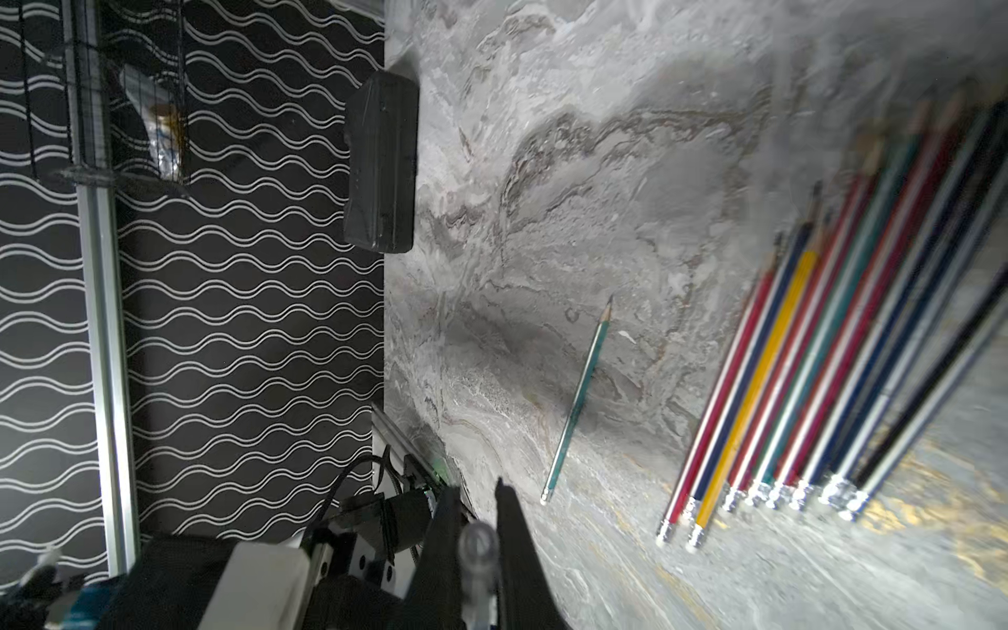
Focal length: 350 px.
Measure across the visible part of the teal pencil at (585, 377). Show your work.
Actual size ≈ 18.4 cm
Endpoints: (544, 504), (612, 298)
Size in the image = sqrt((612 - 544)^2 + (504 - 298)^2) = 217 px
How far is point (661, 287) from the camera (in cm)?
22.2
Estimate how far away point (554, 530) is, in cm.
30.6
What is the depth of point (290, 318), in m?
0.646
